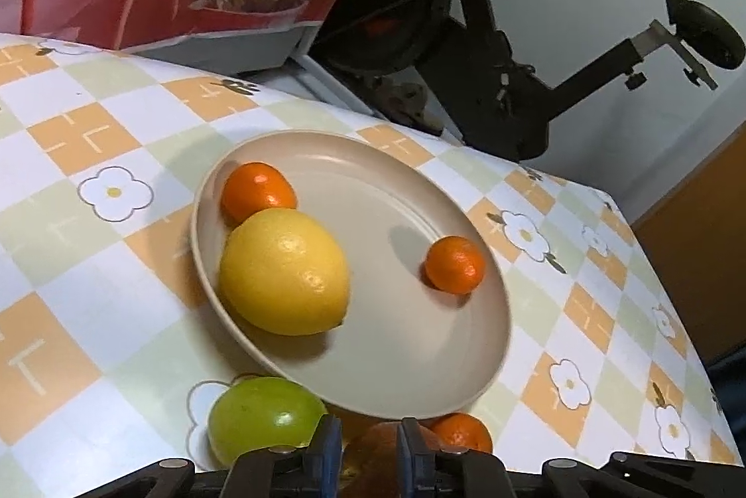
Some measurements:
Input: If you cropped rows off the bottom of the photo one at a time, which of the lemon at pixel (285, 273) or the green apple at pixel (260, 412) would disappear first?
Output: the green apple
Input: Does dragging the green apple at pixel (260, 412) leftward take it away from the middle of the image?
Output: yes
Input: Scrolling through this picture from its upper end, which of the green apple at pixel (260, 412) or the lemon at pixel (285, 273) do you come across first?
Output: the lemon
